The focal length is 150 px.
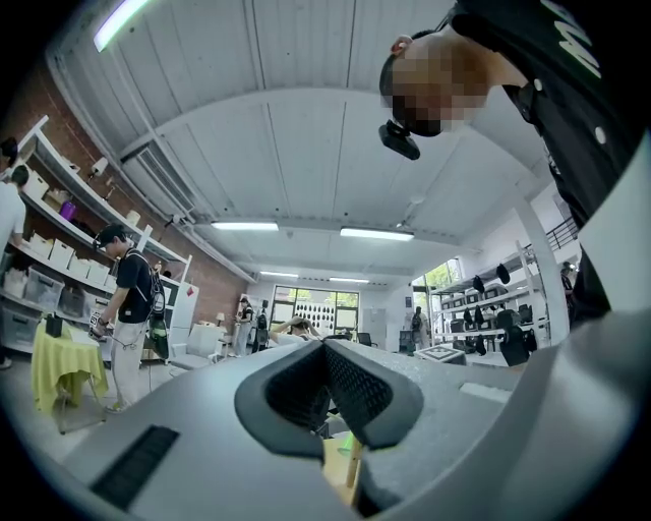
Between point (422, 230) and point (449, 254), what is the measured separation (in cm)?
150.8

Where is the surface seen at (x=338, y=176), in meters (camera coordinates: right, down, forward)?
(0.161, -1.143, 1.882)

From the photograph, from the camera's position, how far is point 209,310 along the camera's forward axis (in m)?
3.82

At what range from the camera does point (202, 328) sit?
1910mm

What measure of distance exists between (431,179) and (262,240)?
359.0 centimetres

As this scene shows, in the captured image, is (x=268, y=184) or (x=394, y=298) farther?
(x=394, y=298)

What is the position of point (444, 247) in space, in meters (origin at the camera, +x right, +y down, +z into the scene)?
(2.795, -0.351, 3.123)

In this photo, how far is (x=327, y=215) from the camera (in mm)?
2629

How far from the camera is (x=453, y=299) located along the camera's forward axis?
249.6 centimetres

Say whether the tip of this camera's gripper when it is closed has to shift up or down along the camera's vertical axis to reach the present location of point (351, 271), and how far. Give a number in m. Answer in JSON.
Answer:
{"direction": "down", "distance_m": 0.209}

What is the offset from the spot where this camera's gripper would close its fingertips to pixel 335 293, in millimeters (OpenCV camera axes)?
(385, 1297, 6470)

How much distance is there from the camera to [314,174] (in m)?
1.88

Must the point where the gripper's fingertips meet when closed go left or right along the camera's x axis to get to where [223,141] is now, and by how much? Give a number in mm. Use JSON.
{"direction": "left", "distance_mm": 1260}

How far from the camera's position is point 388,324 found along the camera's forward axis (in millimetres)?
5711

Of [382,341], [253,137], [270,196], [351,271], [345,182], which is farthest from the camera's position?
[382,341]

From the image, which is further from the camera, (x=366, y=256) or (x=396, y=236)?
(x=366, y=256)

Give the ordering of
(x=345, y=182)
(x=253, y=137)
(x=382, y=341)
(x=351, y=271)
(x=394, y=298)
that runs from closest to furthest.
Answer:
(x=253, y=137), (x=345, y=182), (x=351, y=271), (x=382, y=341), (x=394, y=298)

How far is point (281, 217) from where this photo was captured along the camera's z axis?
108.32 inches

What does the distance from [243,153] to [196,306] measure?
3.94m

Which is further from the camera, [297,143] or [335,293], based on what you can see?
[335,293]

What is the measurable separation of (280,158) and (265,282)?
5.42 meters

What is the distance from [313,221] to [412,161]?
1829 millimetres

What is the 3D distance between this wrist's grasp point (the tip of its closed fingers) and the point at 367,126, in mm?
1883

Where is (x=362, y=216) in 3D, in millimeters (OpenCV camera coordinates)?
(635, -807, 2576)

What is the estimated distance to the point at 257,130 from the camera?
130.9cm

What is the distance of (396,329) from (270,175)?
6523 mm

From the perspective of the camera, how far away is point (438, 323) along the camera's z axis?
5.64 m
